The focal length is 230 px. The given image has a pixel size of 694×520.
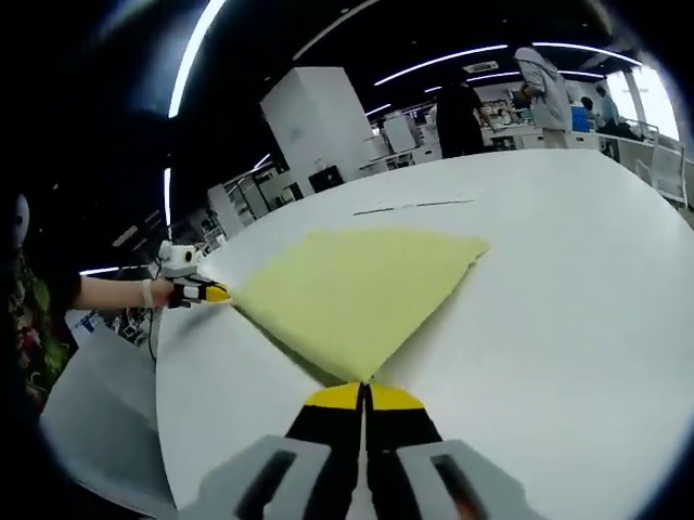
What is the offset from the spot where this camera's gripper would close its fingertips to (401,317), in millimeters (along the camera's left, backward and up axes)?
(-19, -39, 25)

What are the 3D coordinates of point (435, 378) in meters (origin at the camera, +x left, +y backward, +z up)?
(-0.046, -0.126, -0.063)

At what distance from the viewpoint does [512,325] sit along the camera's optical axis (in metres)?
0.13

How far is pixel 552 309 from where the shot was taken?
0.12 m

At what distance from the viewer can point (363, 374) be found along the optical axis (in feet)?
0.44

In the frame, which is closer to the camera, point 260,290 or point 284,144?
point 260,290

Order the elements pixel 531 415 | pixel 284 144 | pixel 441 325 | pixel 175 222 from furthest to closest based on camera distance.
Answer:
pixel 175 222, pixel 284 144, pixel 441 325, pixel 531 415

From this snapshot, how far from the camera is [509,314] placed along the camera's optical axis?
13.9 cm

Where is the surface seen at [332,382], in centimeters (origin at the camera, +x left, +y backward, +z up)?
(2.1, -15.2, -7.7)

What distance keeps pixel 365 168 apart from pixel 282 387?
2.96 meters

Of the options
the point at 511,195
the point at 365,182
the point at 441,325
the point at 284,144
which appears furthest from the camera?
the point at 284,144

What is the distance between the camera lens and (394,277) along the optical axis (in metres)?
0.22

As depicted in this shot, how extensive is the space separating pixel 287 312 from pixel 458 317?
0.18 meters

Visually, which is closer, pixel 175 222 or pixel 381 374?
pixel 381 374

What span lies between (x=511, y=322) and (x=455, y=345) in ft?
0.14

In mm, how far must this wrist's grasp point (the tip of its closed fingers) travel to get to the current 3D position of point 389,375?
19

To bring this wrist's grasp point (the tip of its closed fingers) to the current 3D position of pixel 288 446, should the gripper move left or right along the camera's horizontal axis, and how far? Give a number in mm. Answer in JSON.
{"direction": "left", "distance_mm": 33}

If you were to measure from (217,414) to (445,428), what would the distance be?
0.637ft

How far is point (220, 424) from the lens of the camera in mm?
142

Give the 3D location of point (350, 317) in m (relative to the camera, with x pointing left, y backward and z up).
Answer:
(0.009, -0.191, -0.035)

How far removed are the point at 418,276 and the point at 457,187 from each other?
0.34m

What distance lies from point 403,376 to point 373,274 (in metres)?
0.12

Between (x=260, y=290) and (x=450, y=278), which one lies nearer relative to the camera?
(x=450, y=278)

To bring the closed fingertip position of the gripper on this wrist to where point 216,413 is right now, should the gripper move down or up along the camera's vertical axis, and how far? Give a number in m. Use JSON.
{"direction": "down", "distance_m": 0.074}

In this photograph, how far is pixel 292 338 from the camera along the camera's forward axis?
0.661 ft

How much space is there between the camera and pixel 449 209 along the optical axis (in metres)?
0.35

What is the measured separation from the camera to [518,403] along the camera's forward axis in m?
0.09
